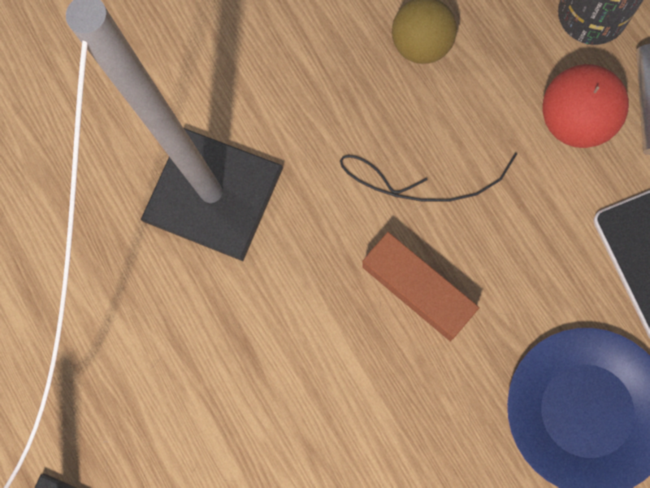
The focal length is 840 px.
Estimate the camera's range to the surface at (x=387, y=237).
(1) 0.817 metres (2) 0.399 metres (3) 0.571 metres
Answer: 1
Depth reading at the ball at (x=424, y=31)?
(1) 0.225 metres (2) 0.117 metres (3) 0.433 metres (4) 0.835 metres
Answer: 4
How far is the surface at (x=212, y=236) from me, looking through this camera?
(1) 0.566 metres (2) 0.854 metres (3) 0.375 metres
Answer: 2
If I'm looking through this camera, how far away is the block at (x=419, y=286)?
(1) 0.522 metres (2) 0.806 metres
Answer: 2
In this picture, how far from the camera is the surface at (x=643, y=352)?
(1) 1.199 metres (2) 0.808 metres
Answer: 2
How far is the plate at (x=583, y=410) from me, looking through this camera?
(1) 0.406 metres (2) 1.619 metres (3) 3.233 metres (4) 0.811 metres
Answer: 4
